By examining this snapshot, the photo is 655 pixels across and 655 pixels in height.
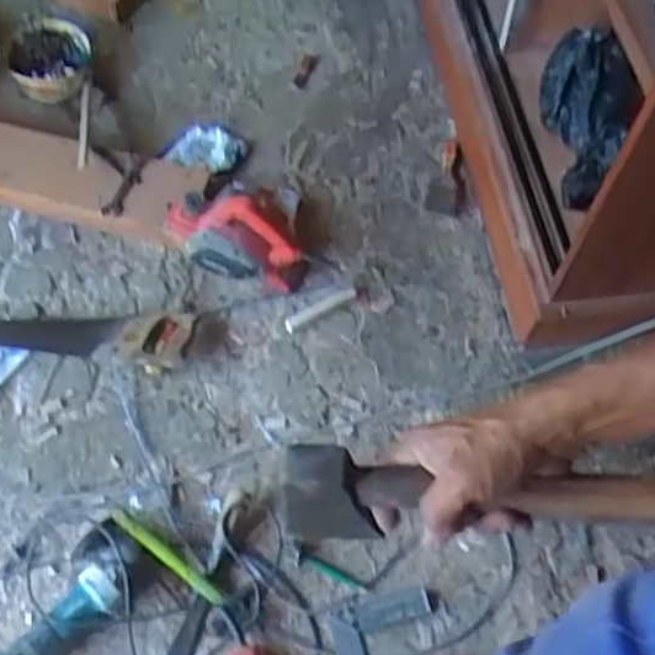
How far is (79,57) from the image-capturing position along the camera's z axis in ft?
5.93

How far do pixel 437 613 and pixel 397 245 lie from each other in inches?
27.43

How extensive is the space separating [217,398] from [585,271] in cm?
64.2

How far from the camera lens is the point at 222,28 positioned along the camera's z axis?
1.93 metres

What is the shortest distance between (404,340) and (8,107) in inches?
35.99

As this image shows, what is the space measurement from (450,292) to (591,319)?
0.25 metres

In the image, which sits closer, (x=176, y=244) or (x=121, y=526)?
(x=121, y=526)

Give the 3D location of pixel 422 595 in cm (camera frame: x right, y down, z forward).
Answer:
(14.7, 41.2, 126.2)

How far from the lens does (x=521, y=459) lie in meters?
0.52

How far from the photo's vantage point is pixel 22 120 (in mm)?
1656

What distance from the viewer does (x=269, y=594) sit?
1.26m

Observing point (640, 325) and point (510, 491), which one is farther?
point (640, 325)

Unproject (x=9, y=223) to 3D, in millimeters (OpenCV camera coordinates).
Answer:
(-596, -194, 1559)

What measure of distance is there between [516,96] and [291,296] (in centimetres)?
61.5

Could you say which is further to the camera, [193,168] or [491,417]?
[193,168]

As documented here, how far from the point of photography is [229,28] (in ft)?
6.38

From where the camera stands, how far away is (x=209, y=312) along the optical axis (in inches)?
59.29

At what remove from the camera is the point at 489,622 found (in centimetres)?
125.6

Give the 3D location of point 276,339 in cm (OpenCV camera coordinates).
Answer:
(-9.1, 2.2, 147.7)

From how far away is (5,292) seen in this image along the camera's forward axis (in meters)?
1.50

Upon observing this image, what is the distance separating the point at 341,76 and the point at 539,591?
113.1 cm

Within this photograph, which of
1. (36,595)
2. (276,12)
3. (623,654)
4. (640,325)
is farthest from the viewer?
(276,12)

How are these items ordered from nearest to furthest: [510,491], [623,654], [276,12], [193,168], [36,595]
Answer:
[510,491], [623,654], [36,595], [193,168], [276,12]
